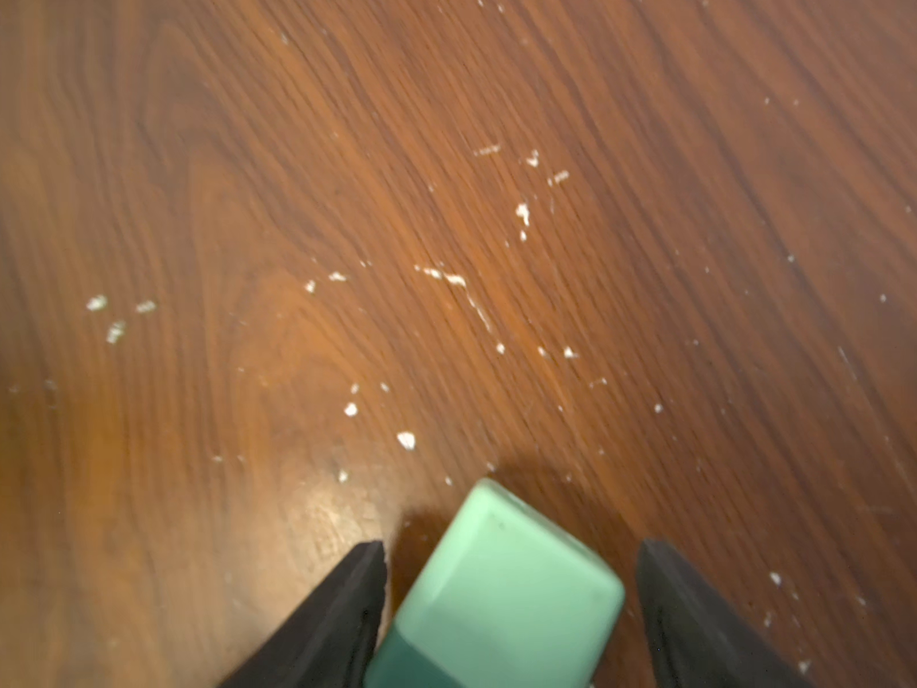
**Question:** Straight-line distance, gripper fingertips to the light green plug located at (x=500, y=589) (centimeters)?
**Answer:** Approximately 1.6 cm.

